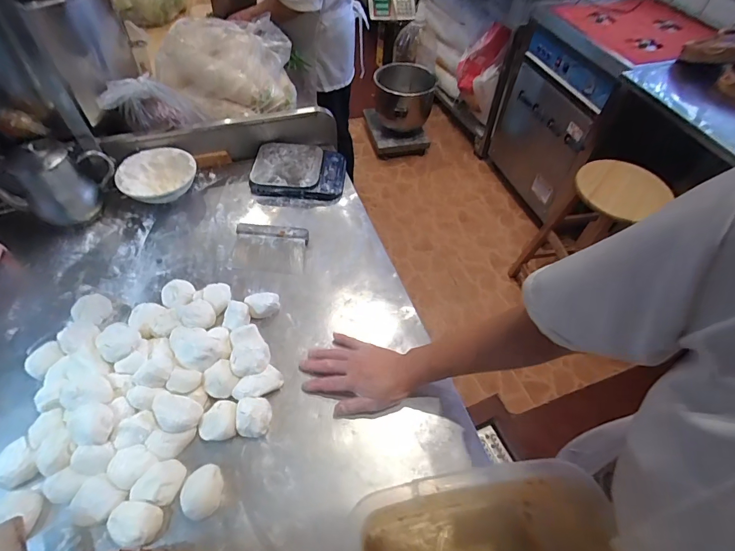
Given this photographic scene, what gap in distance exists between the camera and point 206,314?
2.130 feet

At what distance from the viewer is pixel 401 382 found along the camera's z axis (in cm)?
57.0

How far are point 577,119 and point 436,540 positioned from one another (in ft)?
5.190

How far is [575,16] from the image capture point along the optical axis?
1.496 meters

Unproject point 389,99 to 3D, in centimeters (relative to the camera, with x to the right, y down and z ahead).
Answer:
(11.5, -94.0, 209.5)

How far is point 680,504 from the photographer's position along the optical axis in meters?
0.243

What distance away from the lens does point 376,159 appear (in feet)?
7.227

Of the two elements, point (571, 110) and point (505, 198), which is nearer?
point (571, 110)

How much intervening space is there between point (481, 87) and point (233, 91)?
1.573 m

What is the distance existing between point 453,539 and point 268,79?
100.1cm

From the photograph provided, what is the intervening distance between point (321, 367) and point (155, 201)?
0.494 meters

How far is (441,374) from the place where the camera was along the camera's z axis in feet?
1.808

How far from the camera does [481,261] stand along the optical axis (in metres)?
1.776

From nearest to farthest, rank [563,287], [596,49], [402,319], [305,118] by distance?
[563,287] < [402,319] < [305,118] < [596,49]

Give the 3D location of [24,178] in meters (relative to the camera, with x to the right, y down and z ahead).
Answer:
(-0.621, -0.175, 0.712)

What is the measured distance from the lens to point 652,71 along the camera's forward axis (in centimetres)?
126.9

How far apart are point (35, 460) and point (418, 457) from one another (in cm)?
51.8

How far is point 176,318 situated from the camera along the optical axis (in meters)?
0.648

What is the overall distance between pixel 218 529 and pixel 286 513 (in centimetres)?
8.8

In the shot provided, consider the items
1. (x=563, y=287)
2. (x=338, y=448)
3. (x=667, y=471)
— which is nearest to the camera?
(x=667, y=471)

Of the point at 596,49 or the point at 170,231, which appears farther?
the point at 596,49

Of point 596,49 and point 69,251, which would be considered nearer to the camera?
point 69,251

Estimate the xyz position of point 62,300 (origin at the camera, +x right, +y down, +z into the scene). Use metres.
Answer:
(-0.540, 0.045, 0.697)
